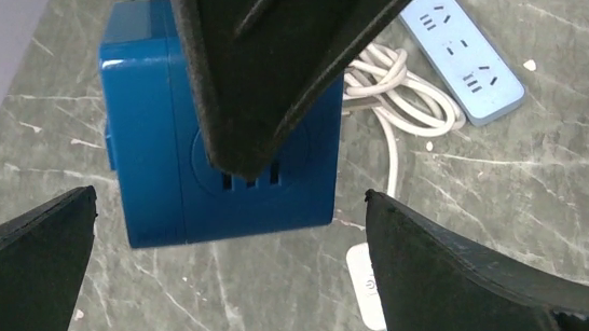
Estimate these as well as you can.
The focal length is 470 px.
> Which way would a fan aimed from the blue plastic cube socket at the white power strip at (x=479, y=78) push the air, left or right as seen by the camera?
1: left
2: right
2
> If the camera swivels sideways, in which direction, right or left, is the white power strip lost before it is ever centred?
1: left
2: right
1
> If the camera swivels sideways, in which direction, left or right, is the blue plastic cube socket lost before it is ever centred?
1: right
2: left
1
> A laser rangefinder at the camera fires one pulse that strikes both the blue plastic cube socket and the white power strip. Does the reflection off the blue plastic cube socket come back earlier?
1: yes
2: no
1
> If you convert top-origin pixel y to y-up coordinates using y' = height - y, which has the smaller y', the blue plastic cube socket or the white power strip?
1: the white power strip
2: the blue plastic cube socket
2
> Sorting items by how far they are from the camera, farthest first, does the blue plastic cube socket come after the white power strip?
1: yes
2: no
1
